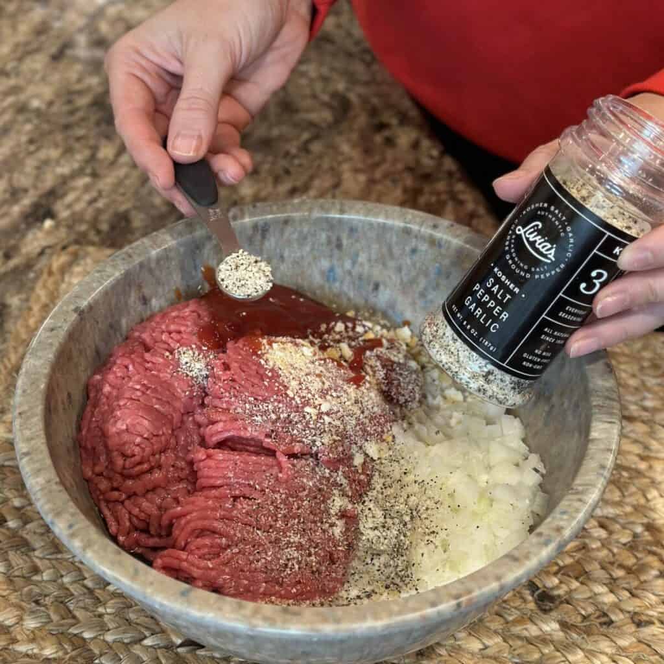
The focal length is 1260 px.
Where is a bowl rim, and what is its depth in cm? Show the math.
Pixel: (264, 613)
Endpoints: (13, 427), (589, 511)
Span in pixels = √((589 - 13)² + (511 - 427)²) = 582 px
Real span ≈ 24.3 cm
Distance = focal length × real span / span in pixels = 1260 × 24.3 / 582 = 52.6 cm
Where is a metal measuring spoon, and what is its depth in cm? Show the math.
Pixel: (216, 218)
Endpoints: (187, 164), (255, 298)
Span in pixels = √((255 - 187)² + (298 - 164)²) = 150 px
Real span ≈ 7.7 cm
Distance = focal length × real span / span in pixels = 1260 × 7.7 / 150 = 64.7 cm
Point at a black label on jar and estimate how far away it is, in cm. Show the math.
Pixel: (534, 281)
Endpoints: (482, 356), (584, 207)
Span in pixels = √((584 - 482)² + (356 - 207)²) = 181 px
Real span ≈ 8.0 cm
Distance = focal length × real span / span in pixels = 1260 × 8.0 / 181 = 55.7 cm
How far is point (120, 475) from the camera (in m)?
0.58
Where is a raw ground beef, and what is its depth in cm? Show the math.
Pixel: (236, 453)
Endpoints: (82, 424), (368, 480)
Span in pixels = √((368 - 82)² + (480 - 424)²) = 291 px
Real span ≈ 13.6 cm
Distance = focal length × real span / span in pixels = 1260 × 13.6 / 291 = 58.9 cm
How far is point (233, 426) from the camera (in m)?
0.59
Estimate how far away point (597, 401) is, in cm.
58.2
